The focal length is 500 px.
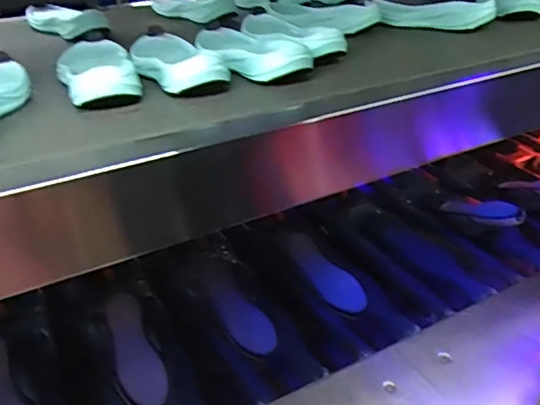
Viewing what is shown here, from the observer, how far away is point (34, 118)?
54.6 centimetres

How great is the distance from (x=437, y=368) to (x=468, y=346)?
71mm

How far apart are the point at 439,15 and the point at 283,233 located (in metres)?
0.511

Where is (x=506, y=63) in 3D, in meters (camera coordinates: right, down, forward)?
(0.336, -0.198, 0.715)

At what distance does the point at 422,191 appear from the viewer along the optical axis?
126.1 cm

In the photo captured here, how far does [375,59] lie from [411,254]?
19.72 inches

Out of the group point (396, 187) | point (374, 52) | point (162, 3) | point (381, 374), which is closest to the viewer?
point (381, 374)

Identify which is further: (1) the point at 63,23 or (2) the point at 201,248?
(2) the point at 201,248

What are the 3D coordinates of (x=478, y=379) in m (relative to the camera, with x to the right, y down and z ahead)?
(0.309, 0.262, 0.744)

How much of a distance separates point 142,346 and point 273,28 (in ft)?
1.781

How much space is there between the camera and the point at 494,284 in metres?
1.071

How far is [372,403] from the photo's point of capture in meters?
0.714

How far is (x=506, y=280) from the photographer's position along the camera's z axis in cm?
104.6

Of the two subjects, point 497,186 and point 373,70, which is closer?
point 373,70

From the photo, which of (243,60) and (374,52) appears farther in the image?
(374,52)

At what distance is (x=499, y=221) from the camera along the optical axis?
3.322 ft

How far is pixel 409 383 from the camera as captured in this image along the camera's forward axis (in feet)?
2.425

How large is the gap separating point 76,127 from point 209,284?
457 mm

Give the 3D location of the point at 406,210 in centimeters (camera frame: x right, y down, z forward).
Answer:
(33.2, 2.0, 122.2)

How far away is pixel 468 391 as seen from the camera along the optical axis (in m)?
0.727

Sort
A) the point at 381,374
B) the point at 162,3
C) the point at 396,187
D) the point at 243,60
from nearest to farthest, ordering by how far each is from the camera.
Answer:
the point at 243,60 → the point at 381,374 → the point at 162,3 → the point at 396,187

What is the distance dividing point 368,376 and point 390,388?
0.114 feet

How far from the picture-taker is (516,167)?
1.386 metres
